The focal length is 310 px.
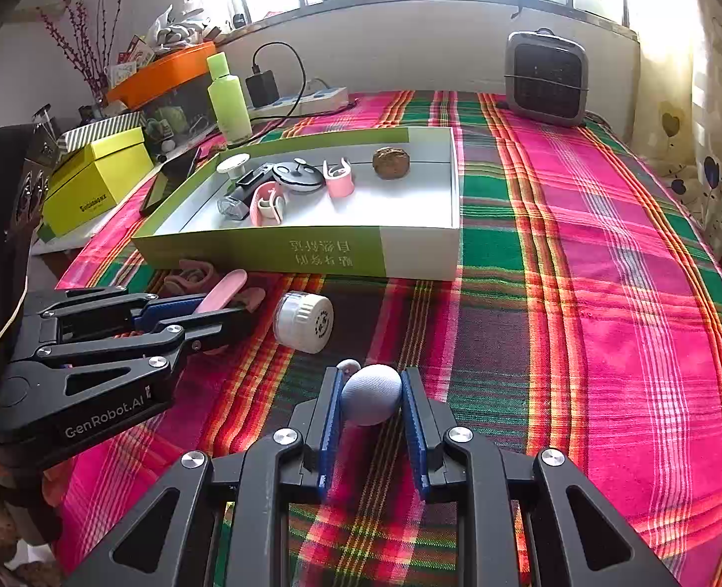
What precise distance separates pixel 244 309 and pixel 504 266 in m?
0.144

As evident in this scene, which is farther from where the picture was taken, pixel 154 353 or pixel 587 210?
pixel 587 210

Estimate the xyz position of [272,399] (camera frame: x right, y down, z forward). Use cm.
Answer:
(-4.1, 4.9, 13.2)

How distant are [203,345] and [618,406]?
0.193 meters

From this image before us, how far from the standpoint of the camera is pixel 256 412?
0.129 meters

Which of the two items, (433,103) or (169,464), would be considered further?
(433,103)

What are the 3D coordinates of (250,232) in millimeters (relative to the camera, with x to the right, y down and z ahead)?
(-62, -34, 161)

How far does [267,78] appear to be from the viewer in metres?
0.438

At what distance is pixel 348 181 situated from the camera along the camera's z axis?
8.86 inches

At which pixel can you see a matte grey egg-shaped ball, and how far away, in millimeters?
(371, 393), 106 millimeters

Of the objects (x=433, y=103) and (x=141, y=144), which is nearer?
(x=433, y=103)

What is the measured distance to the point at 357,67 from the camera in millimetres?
520

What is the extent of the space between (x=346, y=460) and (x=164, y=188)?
15.53 inches

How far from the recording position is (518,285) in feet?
0.493

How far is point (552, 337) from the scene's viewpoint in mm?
126

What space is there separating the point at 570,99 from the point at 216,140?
577 millimetres

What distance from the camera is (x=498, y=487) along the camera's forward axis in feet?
0.179

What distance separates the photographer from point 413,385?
10.4 cm
